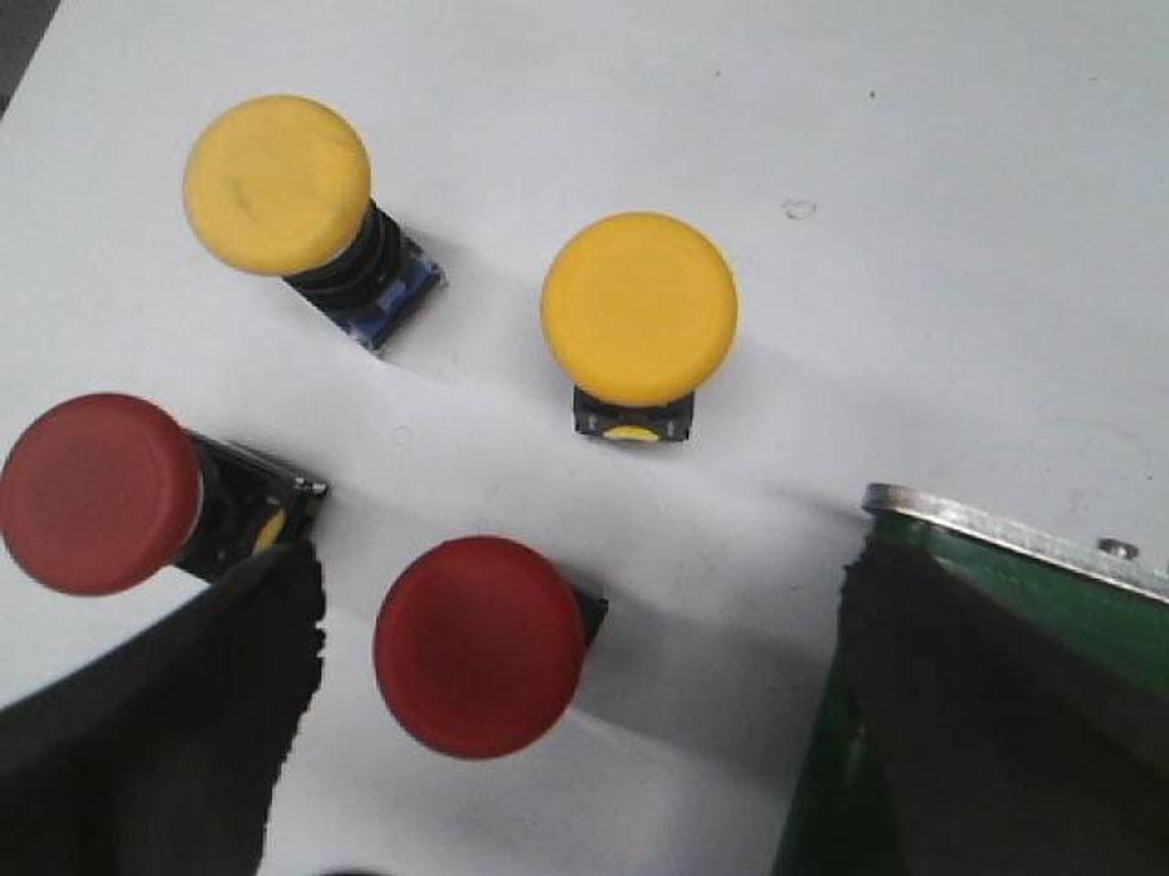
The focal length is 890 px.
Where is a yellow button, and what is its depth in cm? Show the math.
Location: (278, 172)
Edges: (185, 185), (369, 185)
Size in pixels = 369 - 185 = 184 px
Physical size ≈ 3.7 cm
Distance = focal length * physical size / size in pixels = 890 * 3.7 / 184 = 17.9 cm
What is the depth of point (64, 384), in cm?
25.3
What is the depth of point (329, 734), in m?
0.232
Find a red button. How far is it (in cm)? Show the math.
Location: (481, 634)
Edges: (479, 537), (479, 758)
Size in pixels = 758 - 537 = 221 px
Physical size ≈ 3.8 cm
Distance = focal length * physical size / size in pixels = 890 * 3.8 / 221 = 15.3 cm
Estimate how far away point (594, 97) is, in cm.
26.3
